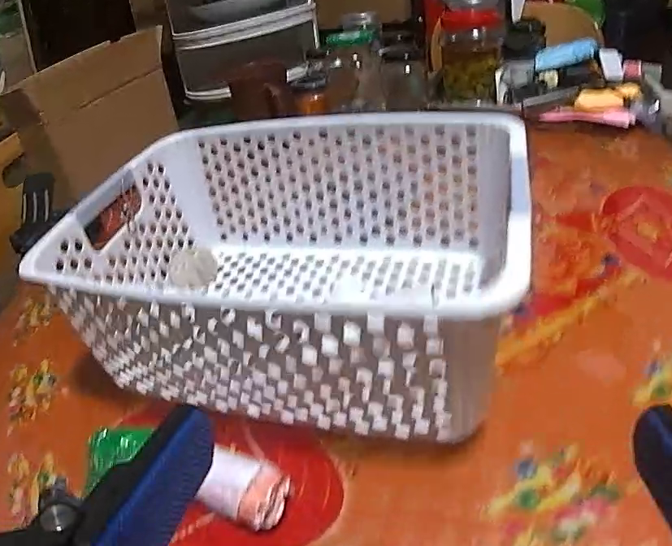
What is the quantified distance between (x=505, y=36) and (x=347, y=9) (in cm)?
51.2

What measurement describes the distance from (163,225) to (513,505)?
1.134ft

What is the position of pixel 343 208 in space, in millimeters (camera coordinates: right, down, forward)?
(6, -53, 409)

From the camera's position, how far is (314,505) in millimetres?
259

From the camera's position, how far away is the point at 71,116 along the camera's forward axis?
539mm

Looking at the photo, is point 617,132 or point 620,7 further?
point 620,7

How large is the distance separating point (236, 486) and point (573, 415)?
19.8 cm

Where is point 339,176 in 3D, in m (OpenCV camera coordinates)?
(0.002, -0.077, 0.397)

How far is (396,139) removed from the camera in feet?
1.19

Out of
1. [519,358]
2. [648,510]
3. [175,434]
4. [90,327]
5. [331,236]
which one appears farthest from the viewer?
[331,236]

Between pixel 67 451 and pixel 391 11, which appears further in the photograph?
pixel 391 11

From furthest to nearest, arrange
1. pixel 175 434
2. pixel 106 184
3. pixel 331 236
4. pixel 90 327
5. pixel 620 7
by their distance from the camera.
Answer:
pixel 620 7 > pixel 331 236 > pixel 106 184 > pixel 90 327 > pixel 175 434

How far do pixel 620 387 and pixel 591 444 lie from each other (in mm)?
48

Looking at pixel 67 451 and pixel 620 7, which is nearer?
pixel 67 451

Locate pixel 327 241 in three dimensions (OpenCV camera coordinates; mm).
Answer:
(-7, -27, 430)

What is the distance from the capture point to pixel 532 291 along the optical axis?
36.1cm

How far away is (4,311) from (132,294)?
0.38 m

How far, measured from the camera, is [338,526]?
0.25 meters

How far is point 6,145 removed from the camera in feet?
2.25

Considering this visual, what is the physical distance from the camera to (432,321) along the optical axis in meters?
0.19

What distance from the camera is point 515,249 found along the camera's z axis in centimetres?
20.5

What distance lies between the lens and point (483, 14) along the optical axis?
596mm

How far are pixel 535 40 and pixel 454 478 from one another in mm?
676
